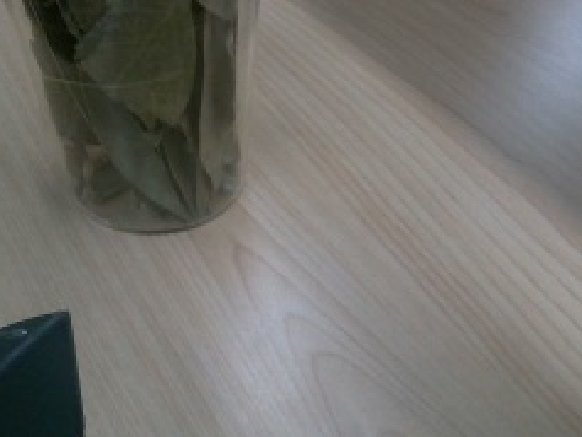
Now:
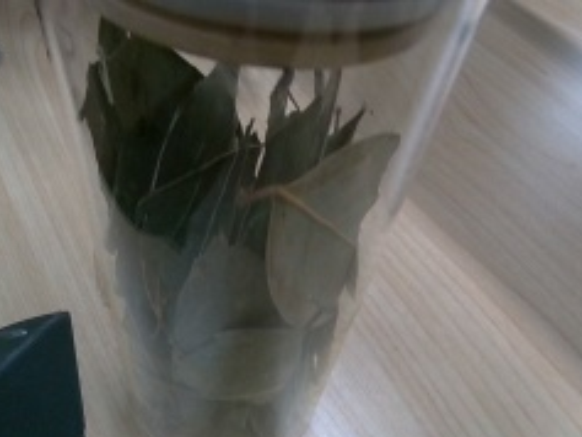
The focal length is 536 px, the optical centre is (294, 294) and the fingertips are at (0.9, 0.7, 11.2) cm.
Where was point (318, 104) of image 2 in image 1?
out of view
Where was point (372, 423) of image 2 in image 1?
[298, 200]
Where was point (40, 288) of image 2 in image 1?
out of view
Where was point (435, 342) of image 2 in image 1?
[363, 142]
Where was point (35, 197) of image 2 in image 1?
out of view
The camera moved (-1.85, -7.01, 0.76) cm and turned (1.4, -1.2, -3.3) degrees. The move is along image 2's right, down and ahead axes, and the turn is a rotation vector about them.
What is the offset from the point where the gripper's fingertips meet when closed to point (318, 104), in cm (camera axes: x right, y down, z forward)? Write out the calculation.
In image 1: out of view, so can't triangulate
Depth ≈ 8.9 cm
Right of the camera = (x - centre x) · depth / focal length = (318 - 294) · 8.9 / 536 = 0.4 cm
Down from the camera = (y - centre y) · depth / focal length = (104 - 294) · 8.9 / 536 = -3.2 cm
From the fingertips = (right, down, depth) - fingertips = (0.4, -3.2, 8.9) - (0.9, 0.7, 11.2) = (-0.5, -3.9, -2.3) cm
Is that point where the fingertips would close? no
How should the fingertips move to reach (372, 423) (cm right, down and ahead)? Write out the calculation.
In image 1: (298, 200)
Lens distortion: small
Without the rotation = (298, 200) rotated by (-1.4, 1.2, 3.3) degrees = (314, 214)
Shift in y = 214 - 423 = -209 px
Pixels from centre = 214 - 294 = -80 px
Depth = (focal length · move down - pixels from centre · move ahead) / shift = (536 · (-7.01) - (-80) · 0.76) / (-209) = (-3757.36 - (-60.8)) / (-209) = -3696.56 / (-209) = 17.7 cm
Right of the camera = (x - centre x) · depth / focal length = (372 - 294) · 17.7 / 536 = 2.6 cm
Down from the camera = (y - centre y) · depth / focal length = (423 - 294) · 17.7 / 536 = 4.3 cm
From the fingertips = (right, down, depth) - fingertips = (2.6, 4.3, 17.7) - (0.9, 0.7, 11.2) = (1.7, 3.6, 6.5) cm
Is that point where the fingertips would close? no
